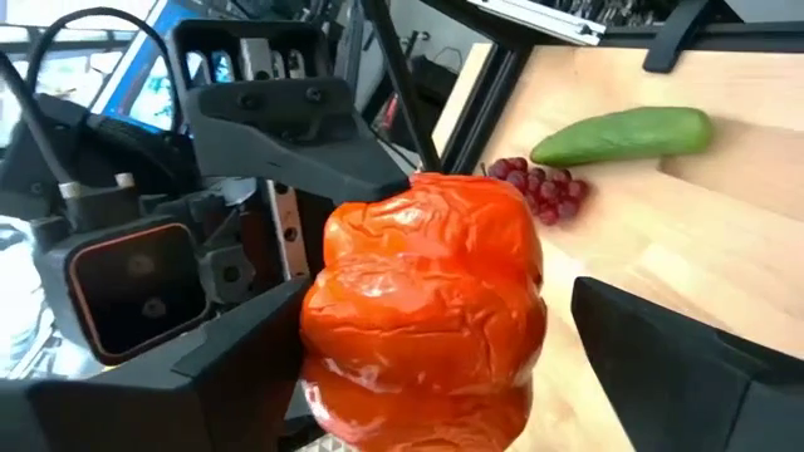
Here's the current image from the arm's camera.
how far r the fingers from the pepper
29 mm
